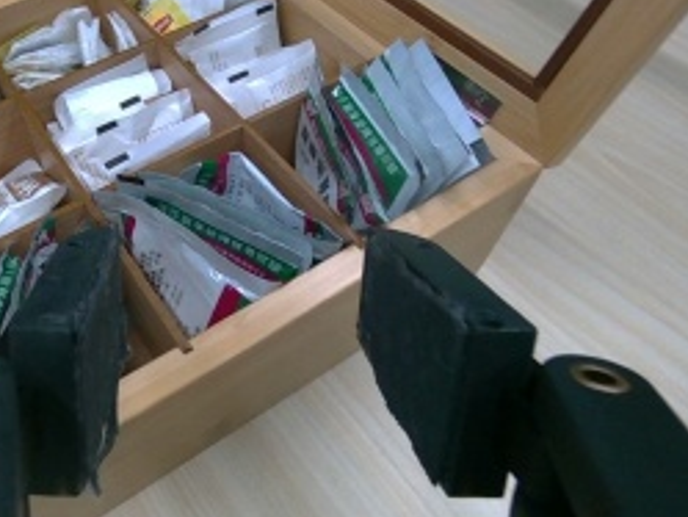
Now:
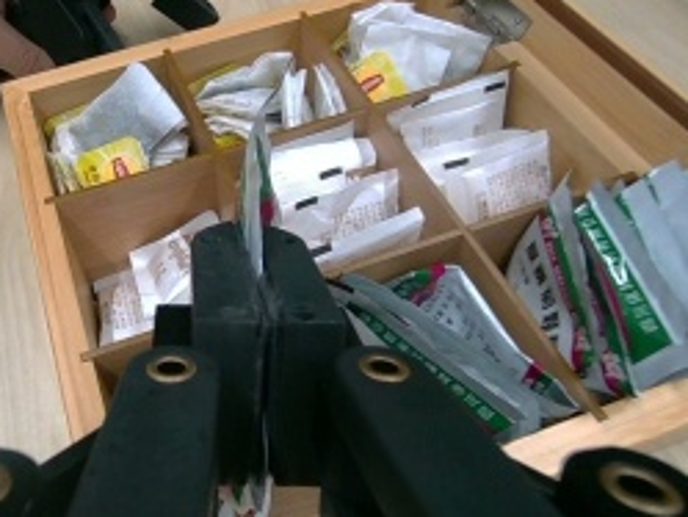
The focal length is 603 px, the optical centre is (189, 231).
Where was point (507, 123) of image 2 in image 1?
[283, 42]
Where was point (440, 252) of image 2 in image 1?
[227, 146]
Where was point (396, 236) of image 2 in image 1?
[187, 139]
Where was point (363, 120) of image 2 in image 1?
[153, 51]
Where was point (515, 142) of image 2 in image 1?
[287, 53]
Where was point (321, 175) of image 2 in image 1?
[122, 105]
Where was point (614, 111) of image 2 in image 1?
[359, 13]
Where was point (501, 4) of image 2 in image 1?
out of view
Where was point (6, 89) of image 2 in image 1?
out of view
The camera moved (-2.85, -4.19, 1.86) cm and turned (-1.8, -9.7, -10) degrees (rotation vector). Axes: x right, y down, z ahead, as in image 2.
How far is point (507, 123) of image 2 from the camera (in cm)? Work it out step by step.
In image 1: (283, 42)
Lens distortion: small
Without the rotation = (283, 42) rotated by (1.8, 9.7, 10) degrees = (428, 41)
Disparity in y = 41 - 123 = -82 px
Pixels from centre = 41 - 231 = -190 px
Depth = (focal length · move down - pixels from centre · move ahead) / disparity = (603 · (-4.19) - (-190) · 1.86) / (-82) = (-2526.57 - (-353.4)) / (-82) = -2173.17 / (-82) = 26.5 cm
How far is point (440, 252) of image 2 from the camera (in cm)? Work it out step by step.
In image 1: (227, 146)
Lens distortion: small
Without the rotation = (227, 146) rotated by (1.8, 9.7, 10) degrees = (348, 141)
Disparity in y = 141 - 252 = -111 px
Pixels from centre = 141 - 231 = -90 px
Depth = (focal length · move down - pixels from centre · move ahead) / disparity = (603 · (-4.19) - (-90) · 1.86) / (-111) = (-2526.57 - (-167.4)) / (-111) = -2359.17 / (-111) = 21.3 cm
